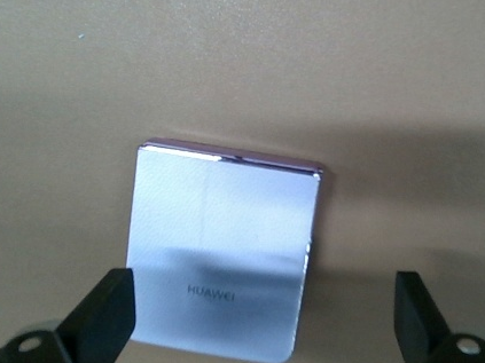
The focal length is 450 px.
gripper aperture needed for the phone? -> 7cm
camera to the phone distance pls -> 18cm
